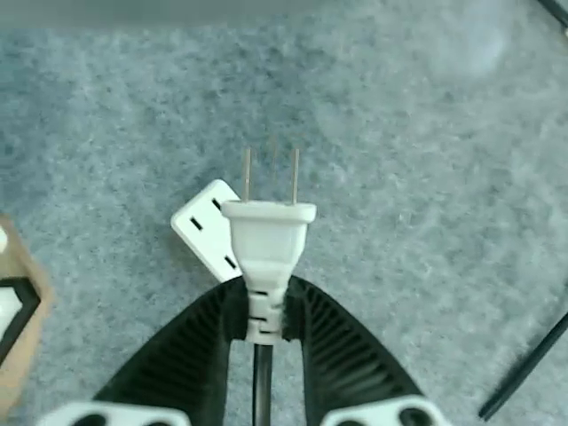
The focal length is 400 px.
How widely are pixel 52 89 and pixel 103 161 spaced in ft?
0.131

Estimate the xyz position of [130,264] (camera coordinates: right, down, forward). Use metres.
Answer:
(-0.074, 0.023, 0.180)

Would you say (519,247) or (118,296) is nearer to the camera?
(118,296)

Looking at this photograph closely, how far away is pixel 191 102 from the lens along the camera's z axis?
0.614 ft

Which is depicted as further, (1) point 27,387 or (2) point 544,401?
(2) point 544,401

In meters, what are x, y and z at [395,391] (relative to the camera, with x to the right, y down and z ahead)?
(0.021, 0.037, 0.083)

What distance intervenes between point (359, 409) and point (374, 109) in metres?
0.149

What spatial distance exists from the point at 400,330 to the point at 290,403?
2.43 inches

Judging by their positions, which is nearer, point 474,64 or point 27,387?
point 27,387

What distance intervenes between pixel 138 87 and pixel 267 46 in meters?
0.063

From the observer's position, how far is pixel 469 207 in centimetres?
19.8

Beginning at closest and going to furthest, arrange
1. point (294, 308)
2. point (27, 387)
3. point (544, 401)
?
point (294, 308) < point (27, 387) < point (544, 401)

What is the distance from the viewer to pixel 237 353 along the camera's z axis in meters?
0.184

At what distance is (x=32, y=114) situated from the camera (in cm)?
18.0

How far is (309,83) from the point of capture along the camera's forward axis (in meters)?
0.192

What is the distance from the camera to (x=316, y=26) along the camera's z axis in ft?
0.635

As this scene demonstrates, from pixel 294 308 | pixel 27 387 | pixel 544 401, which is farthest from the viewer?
pixel 544 401

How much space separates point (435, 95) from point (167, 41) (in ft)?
0.429

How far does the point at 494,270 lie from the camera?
19.8 centimetres

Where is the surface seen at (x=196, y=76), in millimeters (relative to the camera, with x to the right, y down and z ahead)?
(-45, -64, 187)

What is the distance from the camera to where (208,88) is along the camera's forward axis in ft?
0.616

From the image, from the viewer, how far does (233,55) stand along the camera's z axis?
189 mm

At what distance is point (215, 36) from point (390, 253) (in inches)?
5.21
